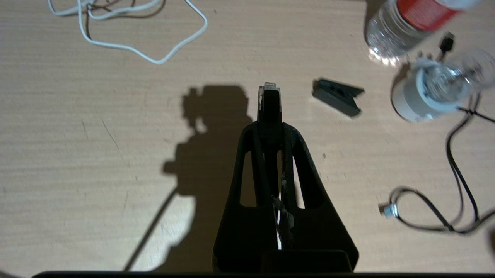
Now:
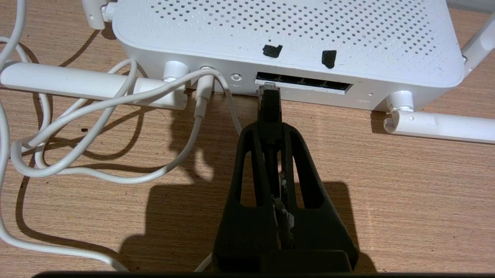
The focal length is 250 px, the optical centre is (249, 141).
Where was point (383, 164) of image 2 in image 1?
[273, 24]
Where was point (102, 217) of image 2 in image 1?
[144, 46]
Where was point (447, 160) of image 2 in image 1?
[306, 23]
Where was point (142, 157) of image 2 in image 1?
[158, 22]
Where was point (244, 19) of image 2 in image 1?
out of view
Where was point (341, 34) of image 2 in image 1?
out of view
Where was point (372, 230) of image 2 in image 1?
[265, 51]
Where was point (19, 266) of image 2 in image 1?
[114, 64]
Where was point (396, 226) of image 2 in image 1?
[277, 50]
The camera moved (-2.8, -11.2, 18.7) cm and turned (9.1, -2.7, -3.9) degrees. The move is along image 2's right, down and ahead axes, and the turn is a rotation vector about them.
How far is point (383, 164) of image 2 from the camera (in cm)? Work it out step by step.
In image 1: (273, 24)
Lens distortion: small
Corrected for the turn = (273, 24) rotated by (-9.1, 2.7, 3.9) degrees = (289, 71)
Disparity in x = 289 − 383 = -94 px
Pixels from centre = 289 − 249 = 40 px
Depth = (focal length × move right − pixels from centre × move ahead) / disparity = (250 × (-2.8) − 40 × 18.7) / (-94) = (-700 − 748) / (-94) = -1448 / (-94) = 15.4 cm
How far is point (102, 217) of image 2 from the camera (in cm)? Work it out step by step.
In image 1: (144, 46)
Lens distortion: small
Corrected for the turn = (144, 46) rotated by (-9.1, 2.7, 3.9) degrees = (167, 84)
Disparity in y = 84 − 217 = -133 px
Pixels from centre = 84 − 141 = -57 px
Depth = (focal length × move down − pixels from centre × move ahead) / disparity = (250 × (-11.2) − (-57) × 18.7) / (-133) = (-2800 − (-1065.9)) / (-133) = -1734.1 / (-133) = 13.0 cm
